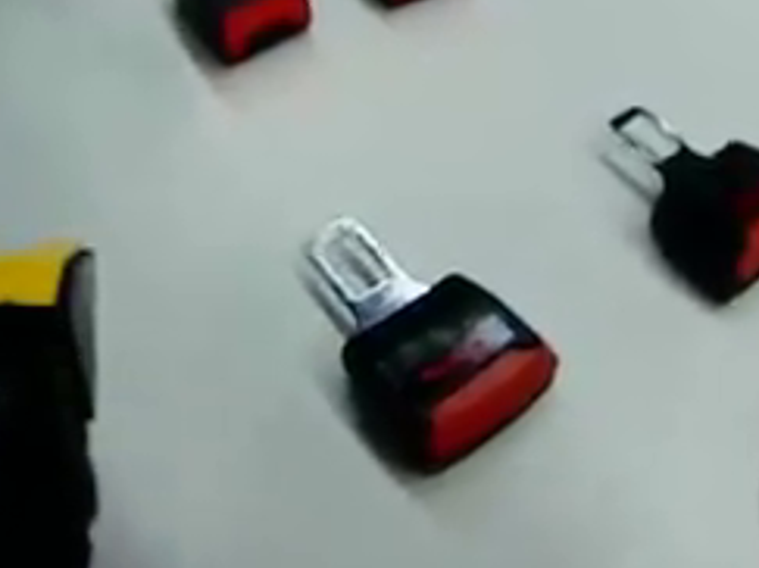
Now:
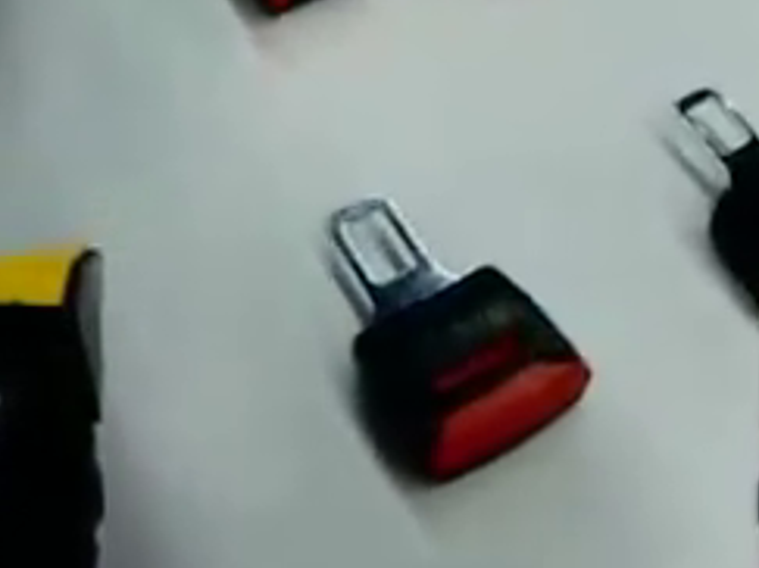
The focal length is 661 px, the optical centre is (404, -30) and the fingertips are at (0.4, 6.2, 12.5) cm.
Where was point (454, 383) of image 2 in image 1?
[438, 374]
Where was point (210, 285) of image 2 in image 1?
[197, 311]
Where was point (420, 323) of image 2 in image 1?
[399, 328]
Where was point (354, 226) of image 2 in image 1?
[328, 249]
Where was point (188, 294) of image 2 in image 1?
[177, 321]
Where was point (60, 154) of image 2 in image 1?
[39, 199]
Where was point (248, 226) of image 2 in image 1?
[226, 256]
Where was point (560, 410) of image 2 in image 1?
[535, 396]
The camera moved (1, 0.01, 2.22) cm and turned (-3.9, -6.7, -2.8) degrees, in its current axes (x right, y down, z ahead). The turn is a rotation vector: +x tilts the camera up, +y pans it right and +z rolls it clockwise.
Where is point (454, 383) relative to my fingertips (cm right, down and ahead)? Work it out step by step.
Same point in image 1: (438, 374)
Lens distortion: large, but it mostly cancels out here
With the camera's turn undone = (438, 374) rotated by (3.9, 6.7, 2.8) degrees = (495, 322)
Parallax in y = 322 - 383 = -61 px
Pixels from centre = 322 - (-30) = 352 px
Depth = (focal length · move down - pixels from centre · move ahead) / parallax = (661 · 0.01 - 352 · 2.22) / (-61) = (6.61 - 781.44) / (-61) = -774.83 / (-61) = 12.7 cm
Right of the camera ≈ 1.1 cm
Down from the camera ≈ 9.3 cm
Offset = (right, down, depth) - fingertips = (1.1, 9.3, 12.7) - (0.4, 6.2, 12.5) = (0.7, 3.1, 0.2) cm
Is that point where the fingertips would close? no
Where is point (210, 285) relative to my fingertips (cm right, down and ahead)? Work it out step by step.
Same point in image 1: (197, 311)
Lens distortion: too large to triangulate
Depth ≈ 18.5 cm
Right of the camera ≈ -6.1 cm
Down from the camera ≈ 9.9 cm
Offset = (right, down, depth) - fingertips = (-6.1, 9.9, 18.5) - (0.4, 6.2, 12.5) = (-6.5, 3.7, 6.0) cm
Is that point where the fingertips would close? no
